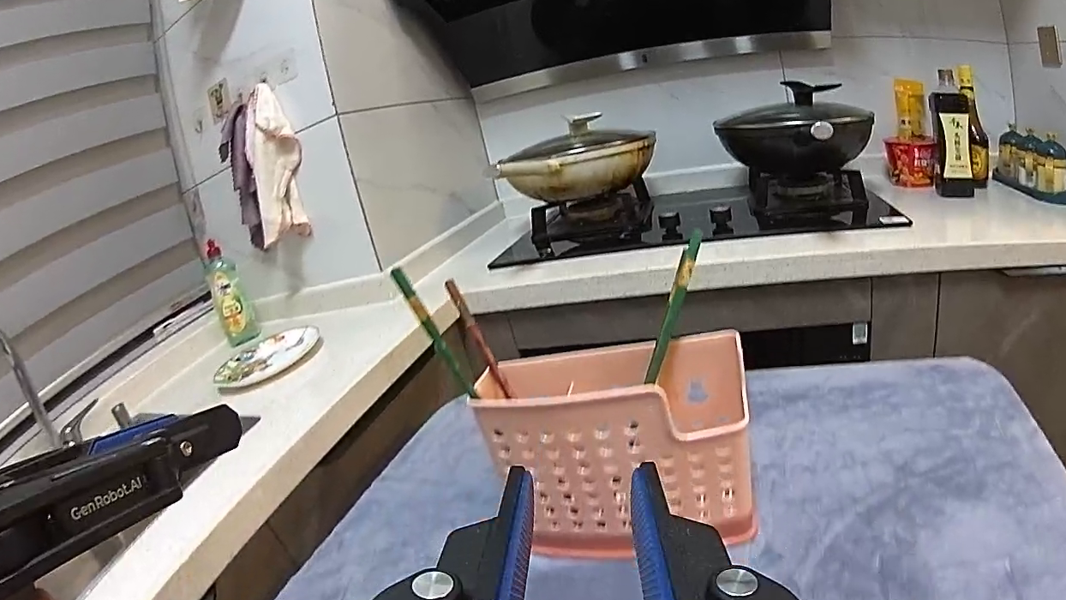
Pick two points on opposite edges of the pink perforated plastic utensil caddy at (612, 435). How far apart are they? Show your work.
Actual span ≈ 15.7 cm
Opposite edges: (602, 349), (628, 555)
Span in the image = √((628 - 602)² + (555 - 349)²) = 208 px
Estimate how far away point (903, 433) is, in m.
0.417
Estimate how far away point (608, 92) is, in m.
1.208
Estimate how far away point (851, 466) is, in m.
0.402
